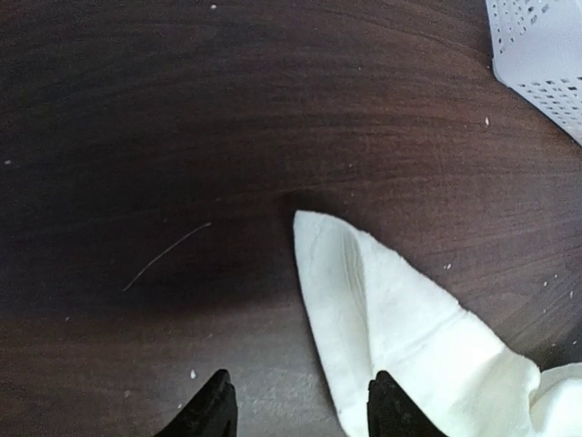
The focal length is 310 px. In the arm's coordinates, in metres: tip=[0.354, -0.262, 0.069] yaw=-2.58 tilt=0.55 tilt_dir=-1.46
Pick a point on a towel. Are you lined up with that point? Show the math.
Towel: pixel (378, 314)
Where the gripper would land: (273, 339)
Gap right in the image ~ 0.052 m
Gap up in the image ~ 0.012 m
Image right, in the arm's axes = (cos(yaw), sin(yaw)) = (cos(-2.58), sin(-2.58)) = (-0.846, -0.533)
Image up, in the arm's axes = (-sin(yaw), cos(yaw)) = (0.533, -0.846)
Move = gap right * image right + gap up * image up = 0.052 * (-0.846, -0.533) + 0.012 * (0.533, -0.846) = (-0.038, -0.038) m
Target = tip + move = (0.354, -0.262) + (-0.038, -0.038) = (0.316, -0.300) m
Distance to move = sqrt((-0.038)**2 + (-0.038)**2) = 0.054 m
Lined up (within 0.02 m)? 0.054 >= 0.02, so no
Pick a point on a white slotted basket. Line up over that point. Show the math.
White slotted basket: pixel (540, 68)
Where the gripper would land: (273, 339)
Gap right in the image ~ 0.169 m
Gap up in the image ~ 0.165 m
Image right, in the arm's axes = (cos(yaw), sin(yaw)) = (cos(-2.58), sin(-2.58)) = (-0.846, -0.533)
Image up, in the arm's axes = (-sin(yaw), cos(yaw)) = (0.533, -0.846)
Move = gap right * image right + gap up * image up = 0.169 * (-0.846, -0.533) + 0.165 * (0.533, -0.846) = (-0.055, -0.230) m
Target = tip + move = (0.354, -0.262) + (-0.055, -0.230) = (0.299, -0.492) m
Distance to move = sqrt((-0.055)**2 + (-0.230)**2) = 0.236 m
Lined up before moving (within 0.02 m)? 0.236 >= 0.02, so no
